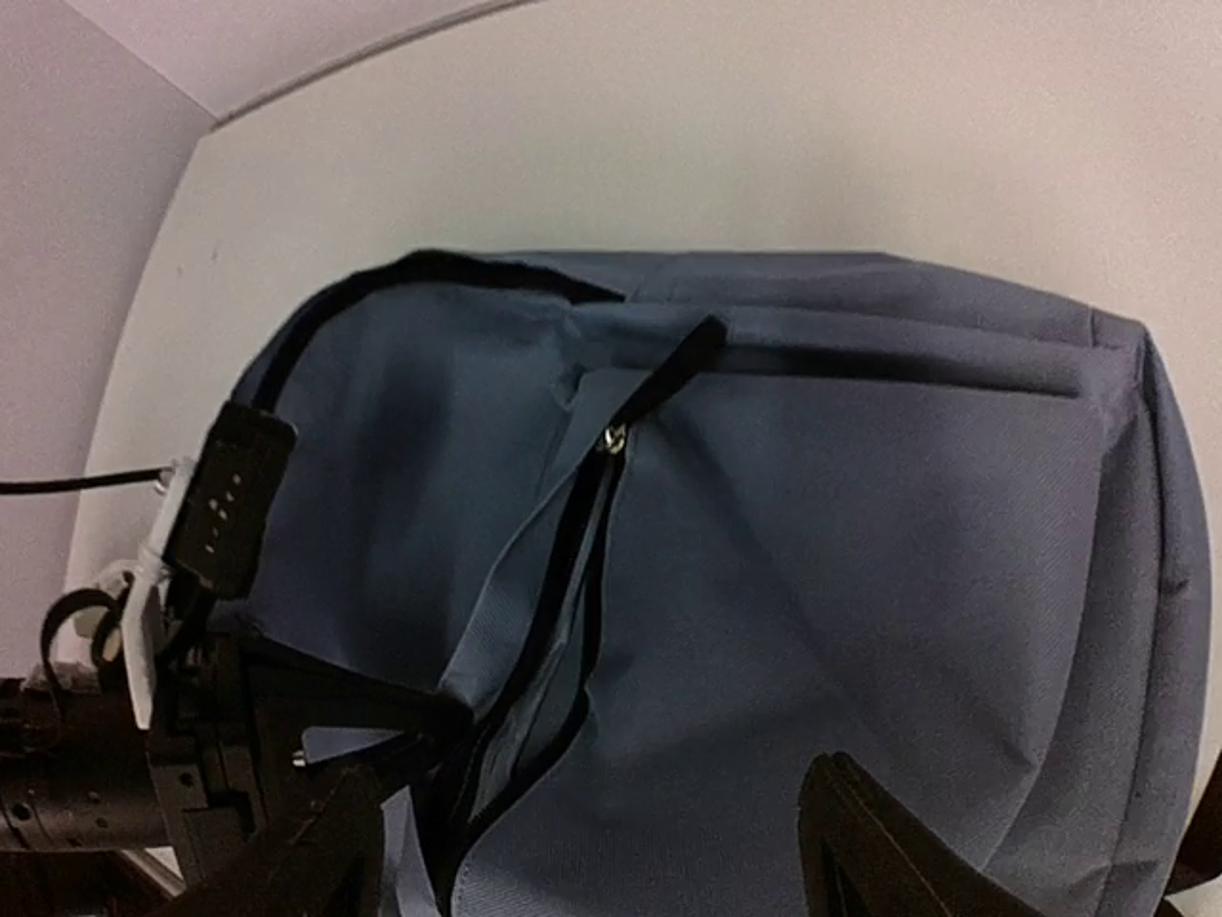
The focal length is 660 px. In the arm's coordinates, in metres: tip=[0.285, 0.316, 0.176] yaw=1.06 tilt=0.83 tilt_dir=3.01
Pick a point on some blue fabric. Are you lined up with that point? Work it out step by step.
Blue fabric: pixel (940, 574)
Going straight down, the gripper lands at: (726, 726)
Error right in the picture ≈ 0.062 m
Error up in the picture ≈ 0.038 m
Picture right, in the arm's axes = (cos(yaw), sin(yaw)) = (cos(1.06), sin(1.06)) = (0.489, 0.872)
Picture up, in the arm's axes = (-sin(yaw), cos(yaw)) = (-0.872, 0.489)
Move = error right × picture right + error up × picture up = 0.062 × (0.489, 0.872) + 0.038 × (-0.872, 0.489) = (-0.003, 0.073) m
Goal = tip + move = (0.285, 0.316) + (-0.003, 0.073) = (0.282, 0.389) m
Distance to move = √((-0.003)² + 0.073²) = 0.073 m
Lined up (within 0.02 m)? 0.073 ≥ 0.02, so no
